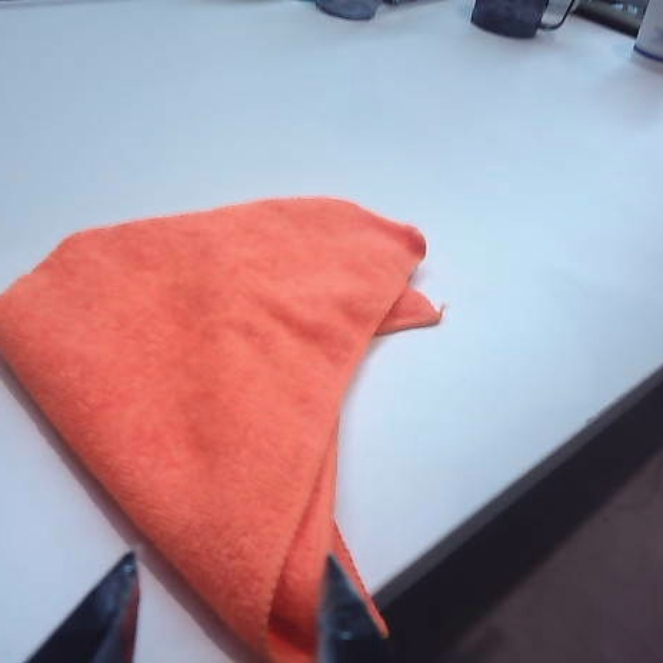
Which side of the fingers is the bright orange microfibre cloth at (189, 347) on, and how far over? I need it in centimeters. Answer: My estimate is 3.3 cm left.
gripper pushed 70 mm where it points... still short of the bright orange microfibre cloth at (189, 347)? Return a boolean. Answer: True
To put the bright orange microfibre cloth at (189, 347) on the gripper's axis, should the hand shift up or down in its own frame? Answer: Go down.
